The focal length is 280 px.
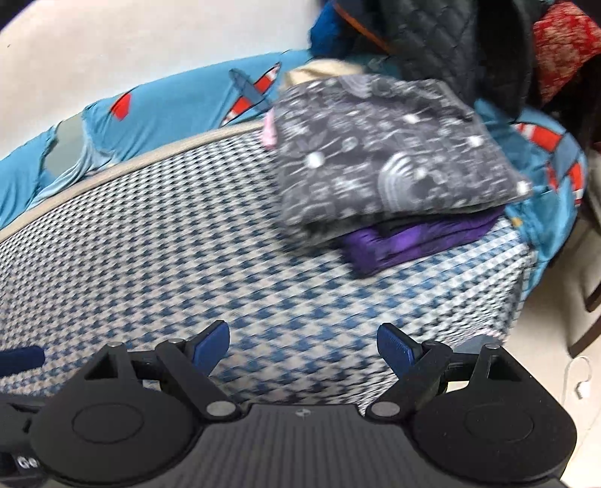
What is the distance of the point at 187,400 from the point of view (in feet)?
0.20

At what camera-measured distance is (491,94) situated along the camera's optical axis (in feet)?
0.94

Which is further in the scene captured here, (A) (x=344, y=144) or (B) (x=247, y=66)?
(B) (x=247, y=66)

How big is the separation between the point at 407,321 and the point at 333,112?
23.1 centimetres

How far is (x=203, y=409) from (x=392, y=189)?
21.7cm

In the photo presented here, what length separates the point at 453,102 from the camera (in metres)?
0.26

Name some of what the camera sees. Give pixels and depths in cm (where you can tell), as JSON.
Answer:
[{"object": "grey garment", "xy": [391, 154], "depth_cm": 23.3}, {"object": "white cable", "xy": [585, 392]}, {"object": "black quilted jacket", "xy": [443, 41], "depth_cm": 26.8}]

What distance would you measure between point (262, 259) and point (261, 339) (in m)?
0.09

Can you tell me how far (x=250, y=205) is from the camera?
1.223ft

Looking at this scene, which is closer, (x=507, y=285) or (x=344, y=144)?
(x=344, y=144)

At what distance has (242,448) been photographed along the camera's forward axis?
0.147 ft

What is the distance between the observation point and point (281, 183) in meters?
0.26

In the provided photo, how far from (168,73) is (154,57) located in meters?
0.06

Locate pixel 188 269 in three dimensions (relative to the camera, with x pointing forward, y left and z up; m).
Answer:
(0.303, 0.127, -0.008)

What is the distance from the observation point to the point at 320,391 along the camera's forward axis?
23.9cm

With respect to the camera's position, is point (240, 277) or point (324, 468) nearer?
point (324, 468)

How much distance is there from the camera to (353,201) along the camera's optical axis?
0.23 meters

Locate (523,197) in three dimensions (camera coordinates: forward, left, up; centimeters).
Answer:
(23.9, -25.1, 7.3)
